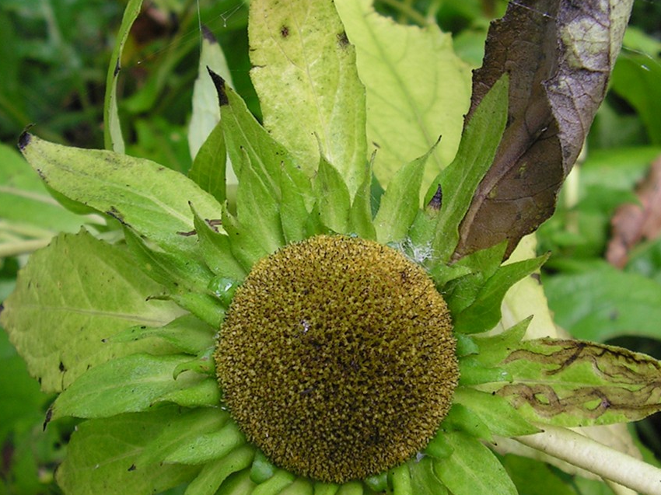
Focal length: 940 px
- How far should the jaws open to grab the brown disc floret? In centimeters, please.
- About 2.7cm.
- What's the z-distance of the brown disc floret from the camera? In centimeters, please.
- About 10.2cm.
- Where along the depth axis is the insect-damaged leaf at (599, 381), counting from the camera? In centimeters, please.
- About 10.5cm.
